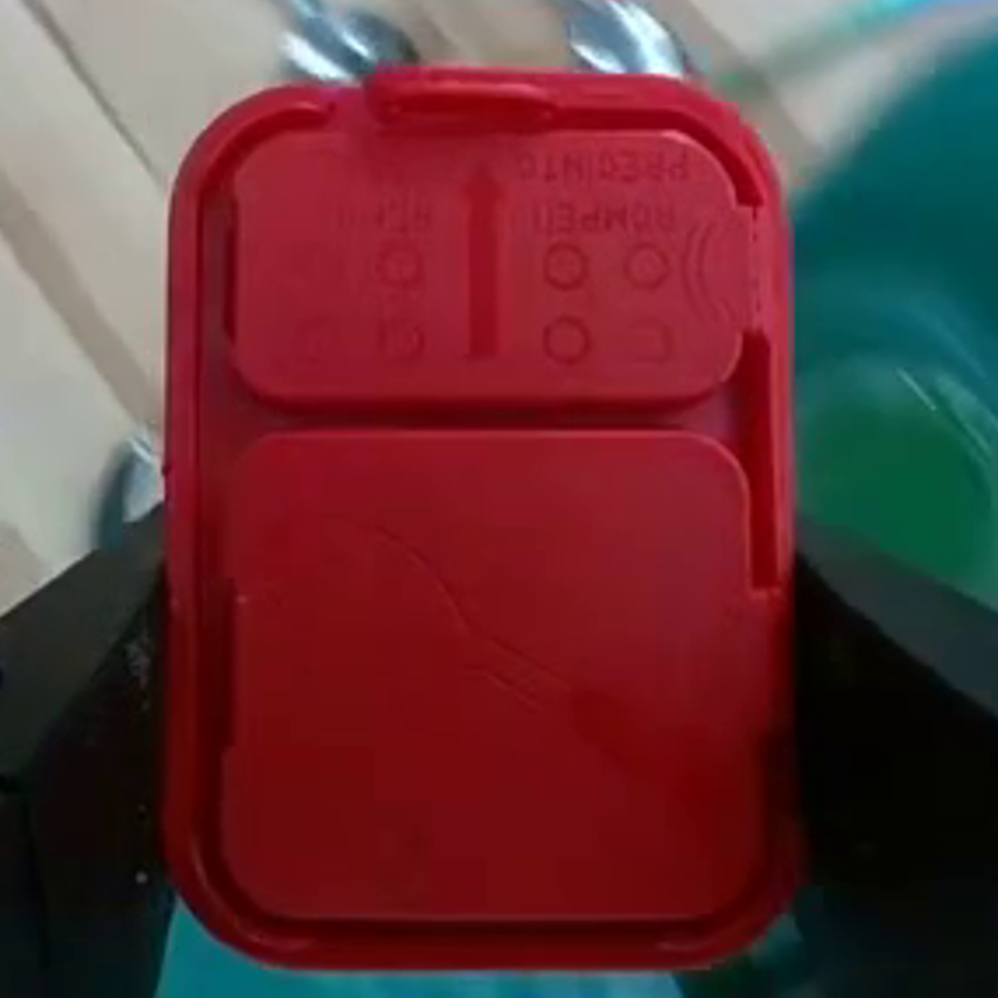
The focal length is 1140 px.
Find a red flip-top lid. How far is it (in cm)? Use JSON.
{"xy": [481, 548], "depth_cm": 8.1}
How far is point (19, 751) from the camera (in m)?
0.061
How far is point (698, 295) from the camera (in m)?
0.083
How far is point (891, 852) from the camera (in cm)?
7.8
